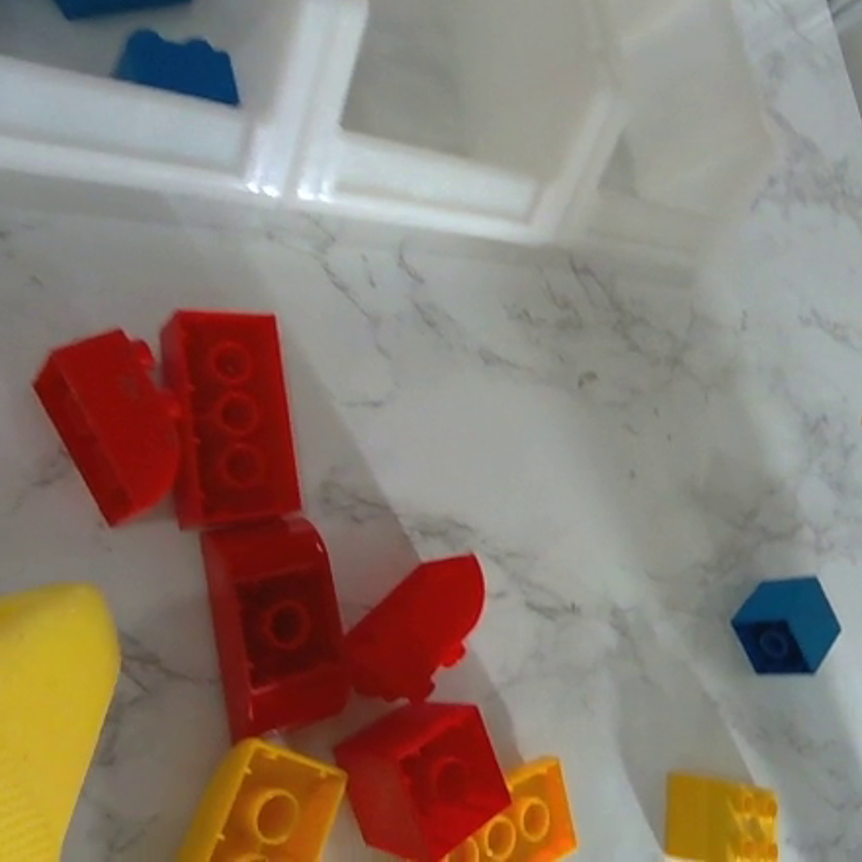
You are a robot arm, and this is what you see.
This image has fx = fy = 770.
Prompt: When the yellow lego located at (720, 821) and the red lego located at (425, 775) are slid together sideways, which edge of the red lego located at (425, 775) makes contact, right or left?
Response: right

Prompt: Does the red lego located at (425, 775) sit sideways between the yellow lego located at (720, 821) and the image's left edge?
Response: yes

